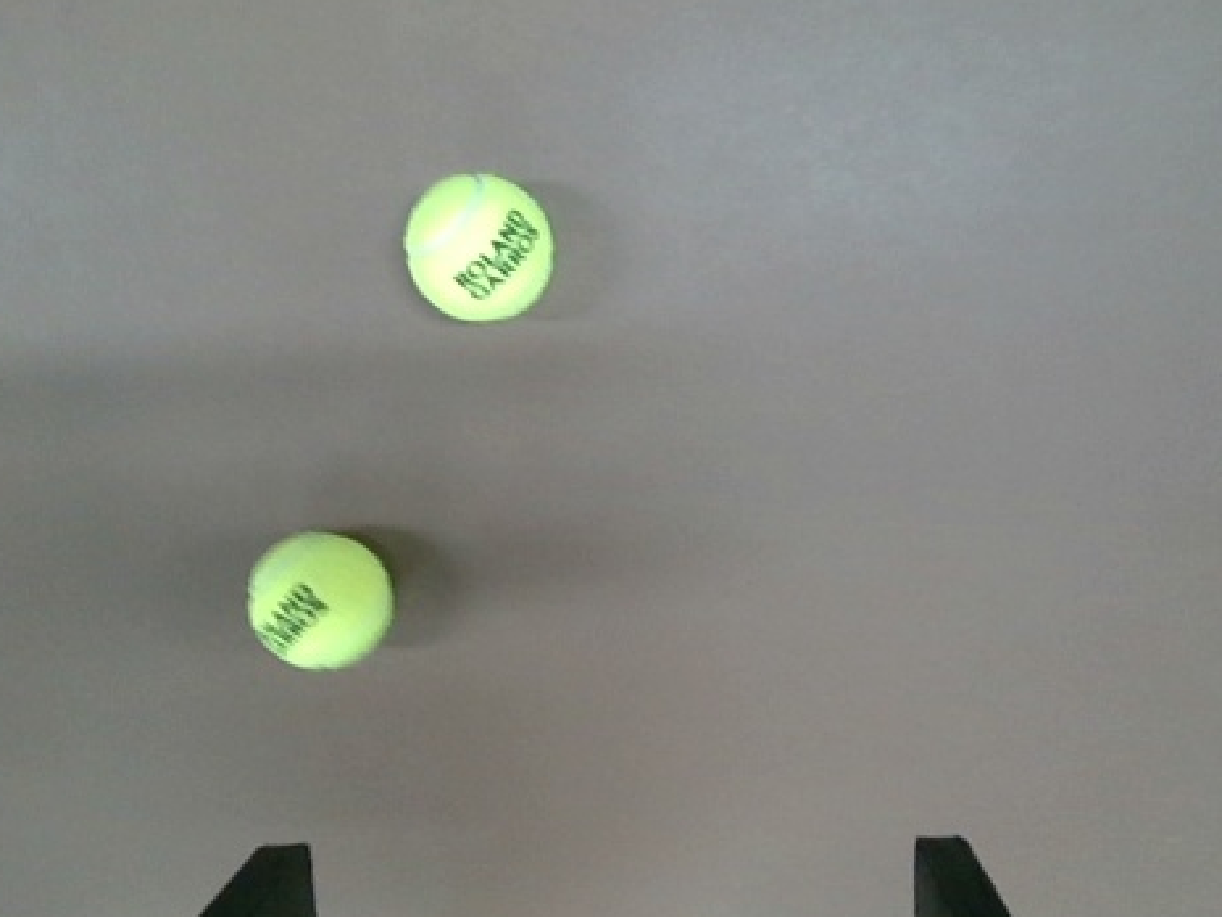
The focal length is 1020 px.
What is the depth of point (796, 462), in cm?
54.0
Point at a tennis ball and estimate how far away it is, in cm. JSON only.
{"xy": [480, 238], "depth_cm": 45.5}
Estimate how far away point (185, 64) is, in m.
0.483
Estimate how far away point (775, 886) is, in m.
0.602
